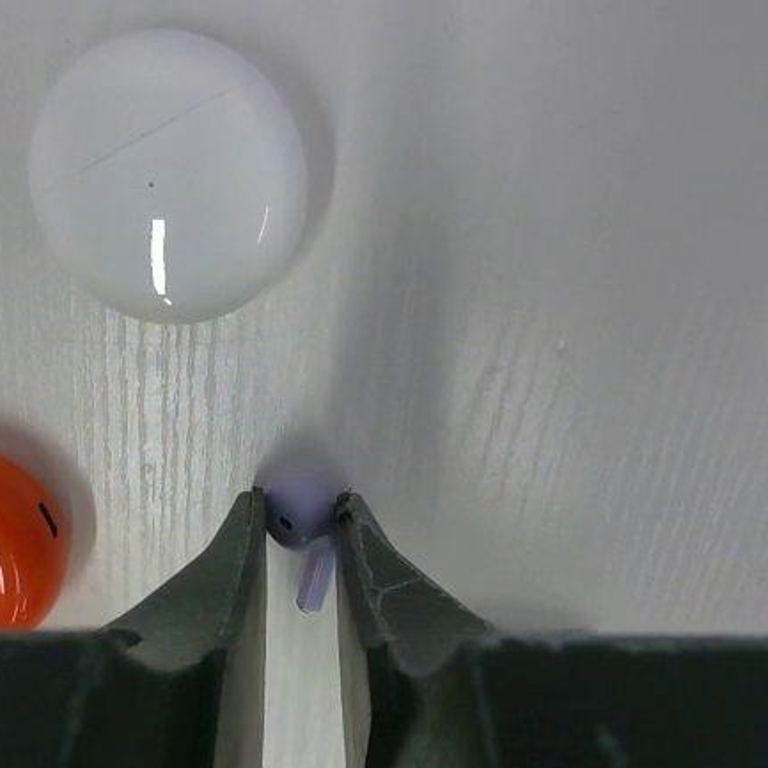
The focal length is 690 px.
Find the true width of the white disc at pixel (x=169, y=160). Answer in m.
0.049
I need to know which of the white disc at pixel (x=169, y=160) and the lilac earbud at pixel (x=300, y=506) is farther from the camera.
lilac earbud
